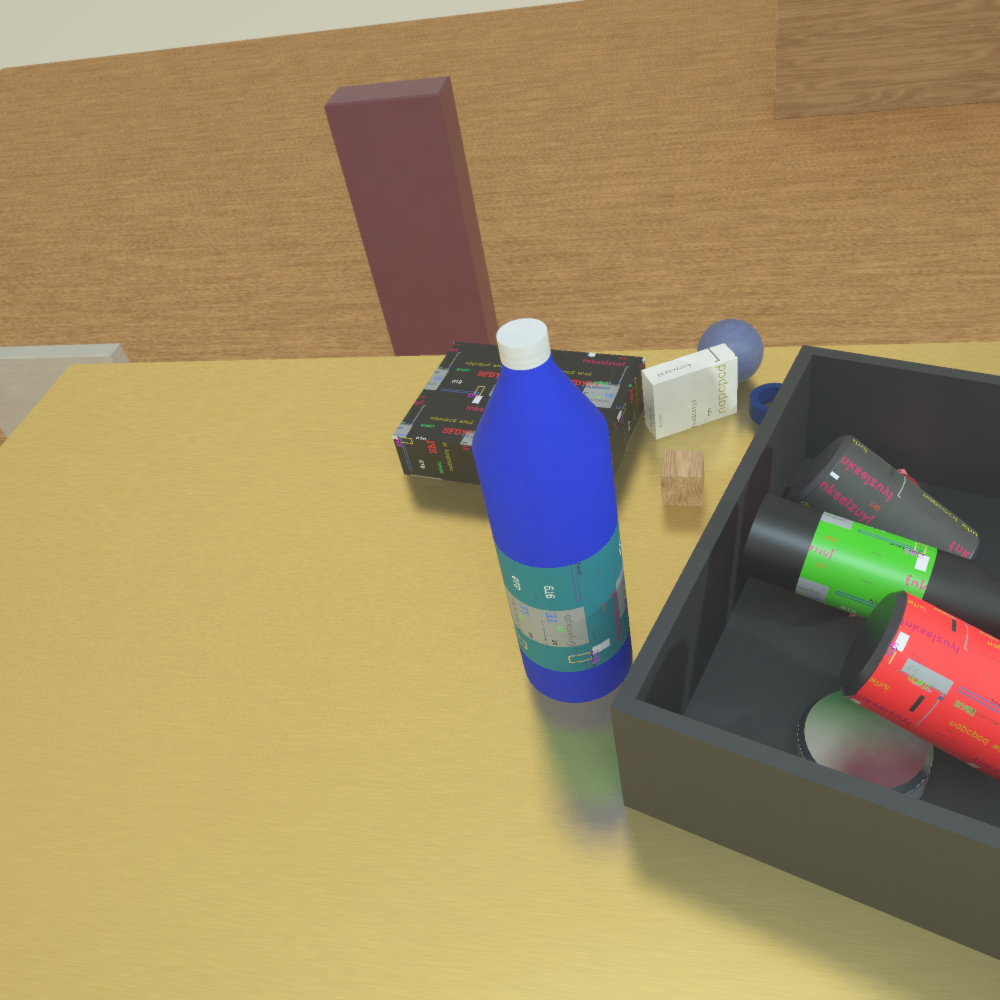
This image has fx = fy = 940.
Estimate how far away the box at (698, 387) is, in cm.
90.1
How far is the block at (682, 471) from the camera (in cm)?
85.5
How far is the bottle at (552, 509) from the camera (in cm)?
61.9
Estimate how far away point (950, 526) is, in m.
0.67
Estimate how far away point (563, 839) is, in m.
0.65
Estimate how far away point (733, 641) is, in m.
0.74
